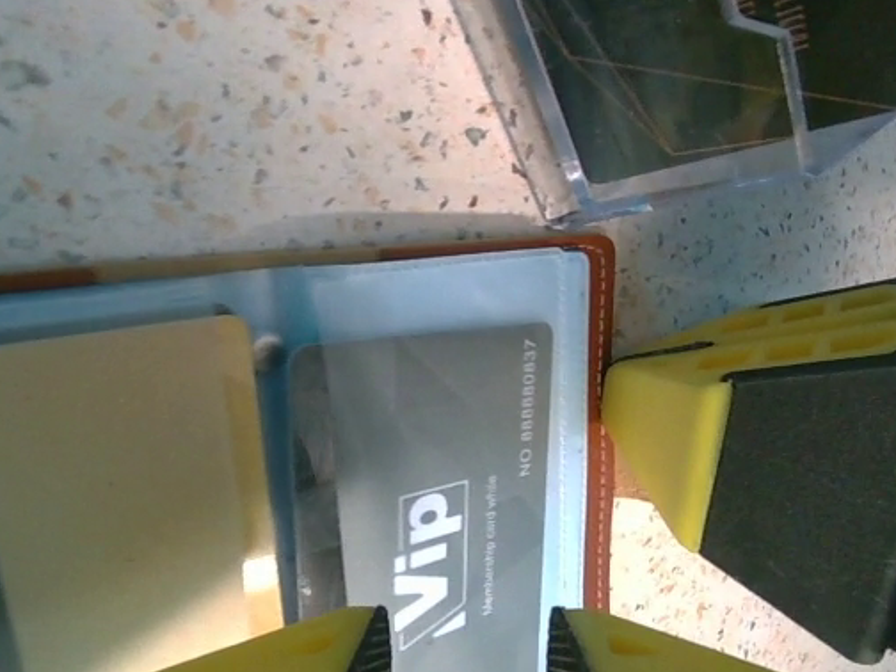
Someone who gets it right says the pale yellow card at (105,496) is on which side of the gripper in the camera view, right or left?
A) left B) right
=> A
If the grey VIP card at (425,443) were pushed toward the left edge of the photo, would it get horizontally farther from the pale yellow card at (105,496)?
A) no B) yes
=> A
